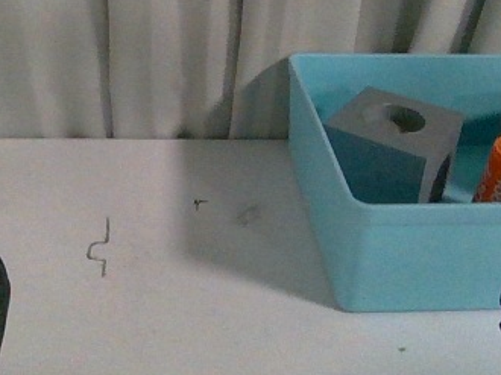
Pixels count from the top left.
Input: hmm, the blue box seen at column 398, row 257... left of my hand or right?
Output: right
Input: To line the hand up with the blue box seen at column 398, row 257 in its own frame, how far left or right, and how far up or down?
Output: 13.1 cm right, 19.8 cm down
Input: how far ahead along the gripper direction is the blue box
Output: 23.1 cm
